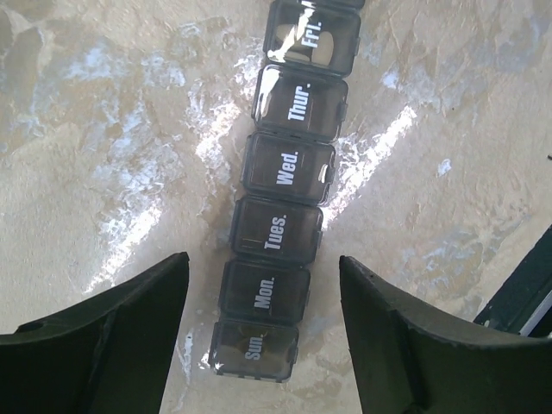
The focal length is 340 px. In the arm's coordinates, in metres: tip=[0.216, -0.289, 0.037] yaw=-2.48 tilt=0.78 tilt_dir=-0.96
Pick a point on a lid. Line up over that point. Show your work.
Lid: at (302, 103)
Where the gripper would land: (262, 263)
Error right in the image ≈ 0.017 m
Error up in the image ≈ 0.071 m
Image right, in the arm's axes = (cos(yaw), sin(yaw)) = (cos(-2.48), sin(-2.48)) = (-0.789, -0.614)
Image up, in the arm's axes = (-sin(yaw), cos(yaw)) = (0.614, -0.789)
Move = error right × image right + error up × image up = 0.017 × (-0.789, -0.614) + 0.071 × (0.614, -0.789) = (0.030, -0.066) m
New position = tip + move = (0.216, -0.289) + (0.030, -0.066) = (0.246, -0.355) m
Distance to move = √(0.030² + (-0.066)²) = 0.072 m
Already lined up (within 0.02 m)? 0.072 ≥ 0.02, so no
